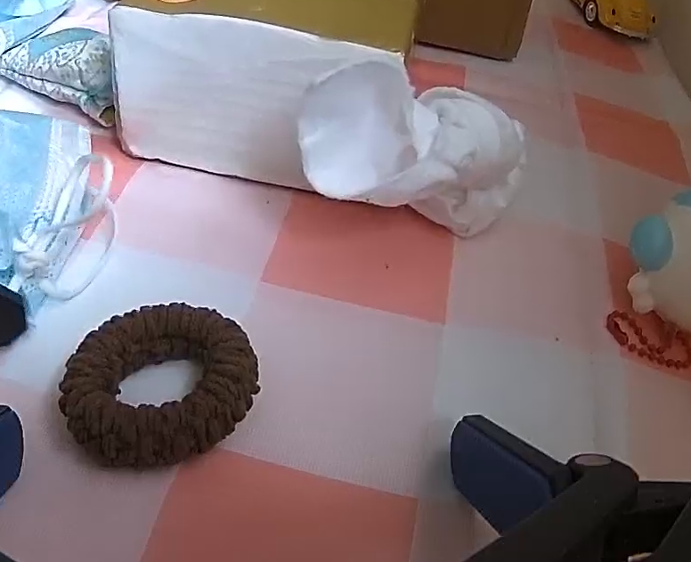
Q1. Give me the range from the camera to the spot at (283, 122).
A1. Approx. 20.6 cm.

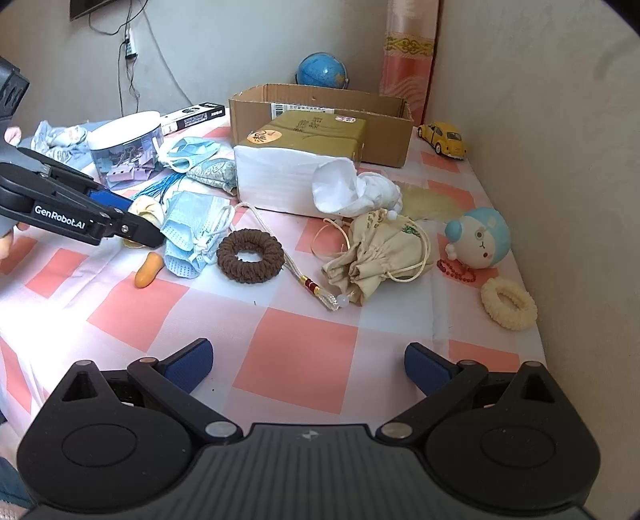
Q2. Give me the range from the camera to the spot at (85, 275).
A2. Approx. 18.6 cm.

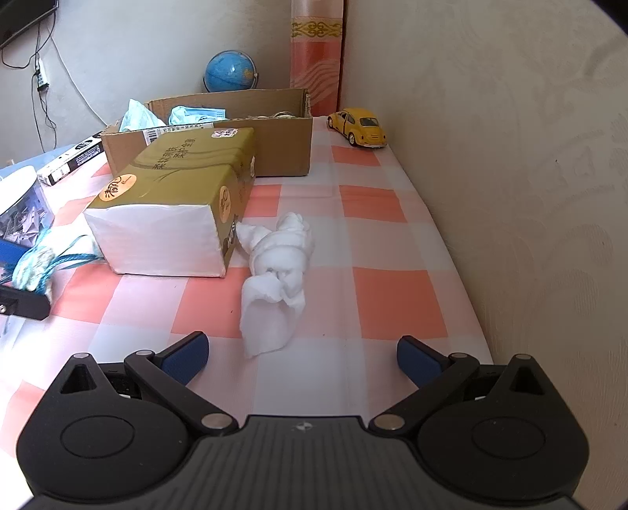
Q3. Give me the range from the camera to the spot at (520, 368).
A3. Approx. 7.0 cm.

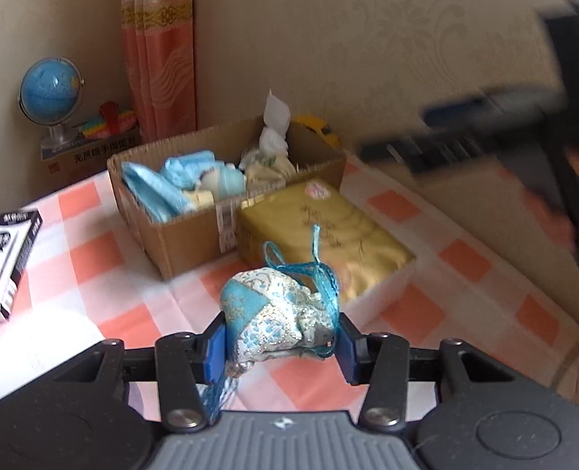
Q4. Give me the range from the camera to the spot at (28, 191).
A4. Approx. 96.8 cm.

